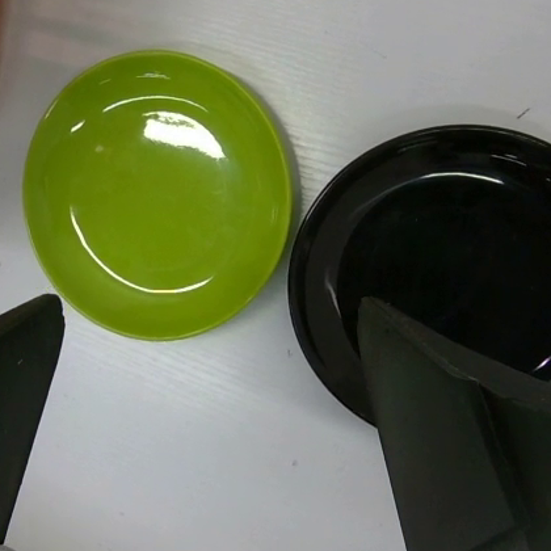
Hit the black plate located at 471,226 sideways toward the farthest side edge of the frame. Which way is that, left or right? left
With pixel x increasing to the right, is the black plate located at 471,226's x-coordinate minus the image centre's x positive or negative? positive
